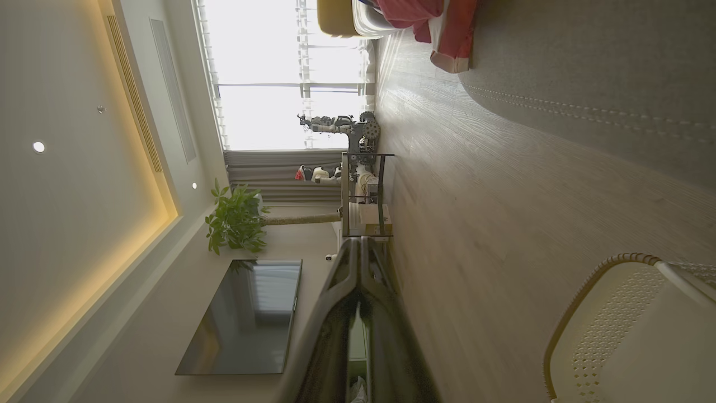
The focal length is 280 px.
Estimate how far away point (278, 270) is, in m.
2.996
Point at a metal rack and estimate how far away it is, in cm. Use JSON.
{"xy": [366, 191], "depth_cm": 316.4}
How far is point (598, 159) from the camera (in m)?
0.516
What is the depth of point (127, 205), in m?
2.982
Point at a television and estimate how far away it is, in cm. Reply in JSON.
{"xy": [246, 319], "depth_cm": 248.3}
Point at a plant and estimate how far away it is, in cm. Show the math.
Location: (235, 220)
Edges: (234, 249), (237, 184)
Apparent size = sqrt((237 - 234)**2 + (249 - 184)**2) = 65 px
True size ~ 95.0 cm
Depth = focal length * true size / apparent size = 280 * 95.0 / 65 = 409.2 cm
